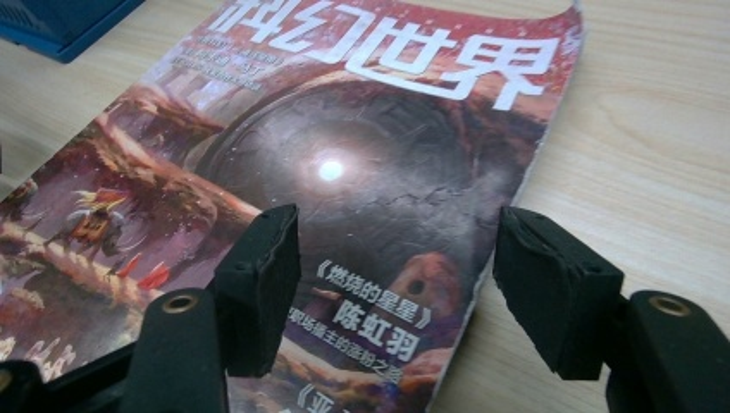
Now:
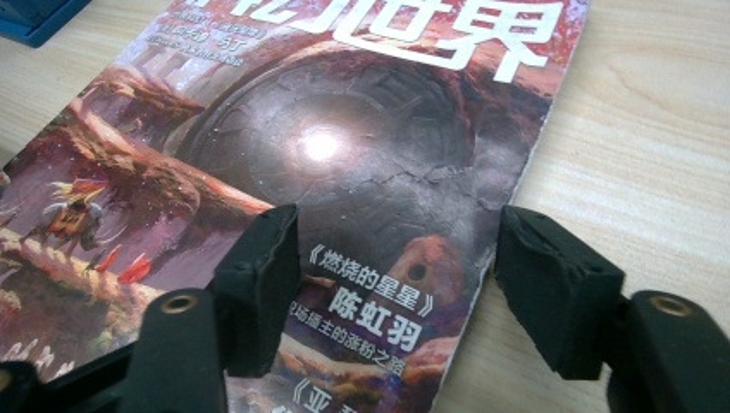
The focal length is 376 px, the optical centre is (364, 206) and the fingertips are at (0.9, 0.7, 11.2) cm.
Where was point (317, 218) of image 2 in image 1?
[325, 235]
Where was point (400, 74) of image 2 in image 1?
[406, 104]
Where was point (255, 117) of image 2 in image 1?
[271, 139]
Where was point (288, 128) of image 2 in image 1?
[301, 150]
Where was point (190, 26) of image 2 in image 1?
[212, 50]
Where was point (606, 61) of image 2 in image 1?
[597, 100]
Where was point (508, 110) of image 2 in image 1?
[506, 136]
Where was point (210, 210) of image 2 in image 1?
[226, 224]
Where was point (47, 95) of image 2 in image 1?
[75, 109]
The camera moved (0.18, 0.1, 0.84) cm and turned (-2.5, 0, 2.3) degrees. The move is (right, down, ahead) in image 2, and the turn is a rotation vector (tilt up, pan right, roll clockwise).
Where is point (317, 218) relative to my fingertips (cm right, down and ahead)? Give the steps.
In image 1: (325, 235)
Lens distortion: small
Without the rotation = (325, 235) rotated by (2.5, 0, -2.3) degrees = (326, 220)
Parallax in x = 326 − 317 = 9 px, too small to triangulate
Estimated depth ≈ 9.9 cm
Right of the camera = (x − centre x) × depth / focal length = (317 − 364) × 9.9 / 376 = -1.2 cm
Down from the camera = (y − centre y) × depth / focal length = (218 − 206) × 9.9 / 376 = 0.3 cm
From the fingertips = (right, down, depth) − fingertips = (-1.2, 0.3, 9.9) − (0.9, 0.7, 11.2) = (-2.1, -0.4, -1.3) cm
Between the fingers? maybe
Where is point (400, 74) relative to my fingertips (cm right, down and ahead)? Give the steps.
In image 1: (406, 104)
Lens distortion: small
Without the rotation = (406, 104) rotated by (2.5, 0, -2.3) degrees = (402, 85)
Parallax in y = 85 − 74 = 11 px
Pixels from centre = 85 − 206 = -121 px
Depth = (focal length × move down − pixels from centre × move ahead) / parallax = (376 × 0.1 − (-121) × 0.84) / 11 = (37.6 − (-101.64)) / 11 = 139.24 / 11 = 12.7 cm
Right of the camera = (x − centre x) × depth / focal length = (400 − 364) × 12.7 / 376 = 1.2 cm
Down from the camera = (y − centre y) × depth / focal length = (74 − 206) × 12.7 / 376 = -4.5 cm
From the fingertips = (right, down, depth) − fingertips = (1.2, -4.5, 12.7) − (0.9, 0.7, 11.2) = (0.3, -5.2, 1.5) cm
Between the fingers? no
